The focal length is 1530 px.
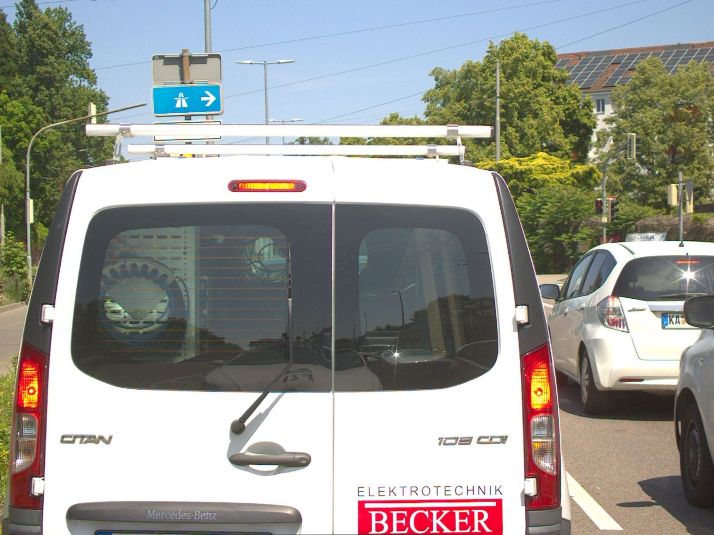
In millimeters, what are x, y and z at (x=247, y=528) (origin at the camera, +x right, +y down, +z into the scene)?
(-316, 748, 4408)

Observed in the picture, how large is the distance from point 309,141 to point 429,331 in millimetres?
757

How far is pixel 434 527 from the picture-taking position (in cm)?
442

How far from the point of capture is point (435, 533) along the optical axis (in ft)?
14.5

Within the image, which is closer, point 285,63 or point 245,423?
point 245,423

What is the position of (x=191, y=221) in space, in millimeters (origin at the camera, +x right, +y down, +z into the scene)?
(-480, -133, 4439)

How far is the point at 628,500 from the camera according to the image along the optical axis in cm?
915

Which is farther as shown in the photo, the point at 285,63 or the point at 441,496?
the point at 285,63

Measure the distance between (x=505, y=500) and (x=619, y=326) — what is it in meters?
8.67

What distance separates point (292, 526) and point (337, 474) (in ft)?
0.65

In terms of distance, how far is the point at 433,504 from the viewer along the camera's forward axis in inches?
173

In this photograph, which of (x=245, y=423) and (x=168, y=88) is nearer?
(x=245, y=423)

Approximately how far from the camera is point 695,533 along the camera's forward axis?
318 inches

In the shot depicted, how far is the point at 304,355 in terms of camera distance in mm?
4378

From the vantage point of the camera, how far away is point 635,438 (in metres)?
11.9

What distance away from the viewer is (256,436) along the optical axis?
171 inches

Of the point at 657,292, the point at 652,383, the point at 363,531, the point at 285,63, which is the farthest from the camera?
the point at 285,63

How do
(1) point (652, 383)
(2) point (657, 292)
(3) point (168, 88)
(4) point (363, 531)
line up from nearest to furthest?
(4) point (363, 531) → (1) point (652, 383) → (2) point (657, 292) → (3) point (168, 88)

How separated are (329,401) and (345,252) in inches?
17.2

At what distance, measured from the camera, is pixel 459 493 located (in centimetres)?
440

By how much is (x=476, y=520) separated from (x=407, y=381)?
1.48 ft

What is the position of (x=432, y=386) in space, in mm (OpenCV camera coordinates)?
(215, 339, 4371)

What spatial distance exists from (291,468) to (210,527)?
283 mm
